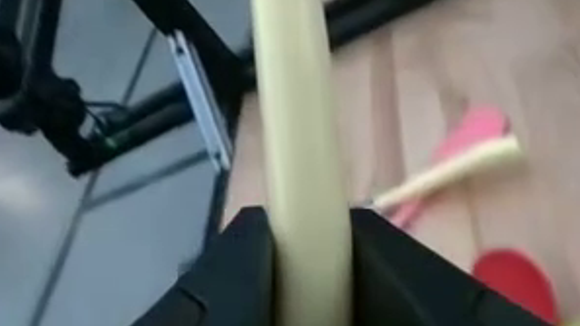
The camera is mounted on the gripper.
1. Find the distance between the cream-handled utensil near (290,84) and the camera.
9.5 cm
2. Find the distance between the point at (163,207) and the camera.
248.3 cm
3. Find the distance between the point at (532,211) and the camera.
40.8 cm
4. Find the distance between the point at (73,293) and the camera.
243.9 cm
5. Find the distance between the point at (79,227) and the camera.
276.9 cm
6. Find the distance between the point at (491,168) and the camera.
45.0 cm
